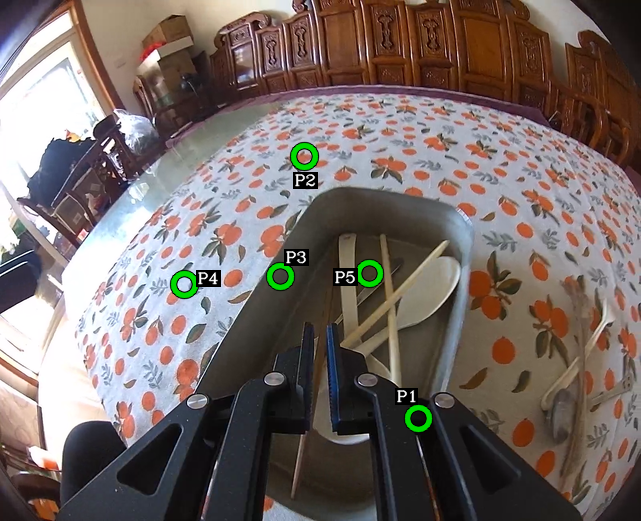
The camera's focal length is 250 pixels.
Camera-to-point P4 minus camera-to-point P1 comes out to 18 centimetres.
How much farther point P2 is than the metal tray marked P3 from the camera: 18 centimetres.
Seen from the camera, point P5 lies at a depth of 20 centimetres.
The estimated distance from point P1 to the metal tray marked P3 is 13 centimetres.
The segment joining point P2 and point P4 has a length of 25 centimetres.
